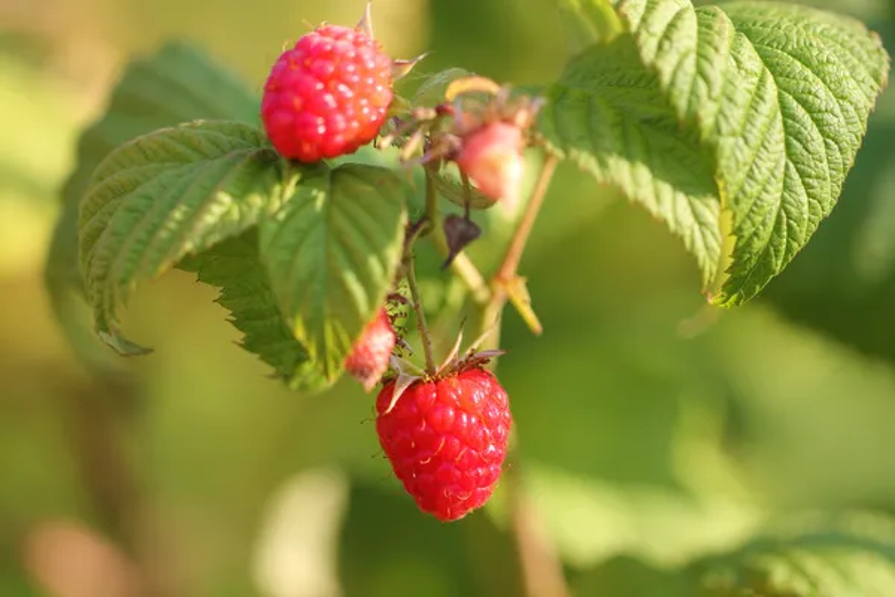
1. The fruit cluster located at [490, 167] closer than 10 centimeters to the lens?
No.
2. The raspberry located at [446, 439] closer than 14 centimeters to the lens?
No.
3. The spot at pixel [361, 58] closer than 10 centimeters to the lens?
No.
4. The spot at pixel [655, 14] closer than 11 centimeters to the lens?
No.
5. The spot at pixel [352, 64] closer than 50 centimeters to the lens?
Yes.
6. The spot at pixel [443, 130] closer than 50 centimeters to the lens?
Yes.
